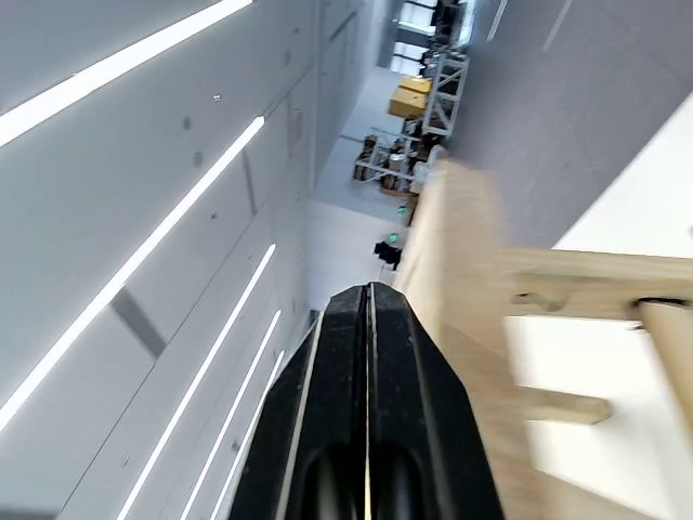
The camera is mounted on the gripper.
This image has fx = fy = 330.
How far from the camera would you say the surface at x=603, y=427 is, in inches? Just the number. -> 12.2
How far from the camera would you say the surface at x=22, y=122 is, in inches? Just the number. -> 45.0
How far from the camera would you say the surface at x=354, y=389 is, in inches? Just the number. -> 2.4
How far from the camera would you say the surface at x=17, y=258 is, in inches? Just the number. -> 51.5
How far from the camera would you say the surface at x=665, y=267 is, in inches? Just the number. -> 6.1
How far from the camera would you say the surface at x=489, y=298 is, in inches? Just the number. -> 4.2
